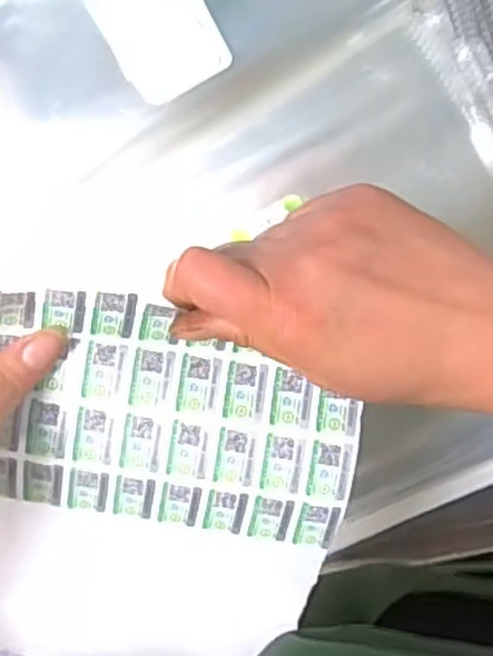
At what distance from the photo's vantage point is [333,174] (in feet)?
1.62

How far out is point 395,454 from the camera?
515mm

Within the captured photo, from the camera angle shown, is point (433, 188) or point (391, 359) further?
point (433, 188)

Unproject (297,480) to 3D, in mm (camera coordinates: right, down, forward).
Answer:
(21, 65, 338)

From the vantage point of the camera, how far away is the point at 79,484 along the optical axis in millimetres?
336

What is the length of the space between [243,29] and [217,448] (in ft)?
0.87

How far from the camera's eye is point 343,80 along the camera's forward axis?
473 millimetres

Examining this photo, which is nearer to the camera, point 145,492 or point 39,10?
point 145,492

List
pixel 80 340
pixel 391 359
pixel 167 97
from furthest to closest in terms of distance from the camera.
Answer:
1. pixel 167 97
2. pixel 80 340
3. pixel 391 359

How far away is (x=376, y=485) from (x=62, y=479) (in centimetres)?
25.0

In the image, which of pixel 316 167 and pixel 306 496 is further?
pixel 316 167

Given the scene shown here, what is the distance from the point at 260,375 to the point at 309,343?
64 millimetres

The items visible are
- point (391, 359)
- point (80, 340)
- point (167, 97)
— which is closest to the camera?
point (391, 359)

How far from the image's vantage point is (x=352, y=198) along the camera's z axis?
291 millimetres

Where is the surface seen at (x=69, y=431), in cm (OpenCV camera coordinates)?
(-7.5, 4.4, 32.6)

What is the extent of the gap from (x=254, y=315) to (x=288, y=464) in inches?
3.53

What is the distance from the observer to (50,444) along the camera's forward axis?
32.7 cm

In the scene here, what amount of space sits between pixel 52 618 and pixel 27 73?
1.059ft

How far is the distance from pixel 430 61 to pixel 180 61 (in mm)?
152

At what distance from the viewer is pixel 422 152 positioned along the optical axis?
482 millimetres

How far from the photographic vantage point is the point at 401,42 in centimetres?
46.3

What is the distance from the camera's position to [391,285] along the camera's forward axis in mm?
277

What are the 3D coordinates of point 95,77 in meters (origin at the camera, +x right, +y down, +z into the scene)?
(-0.096, -0.159, 0.469)
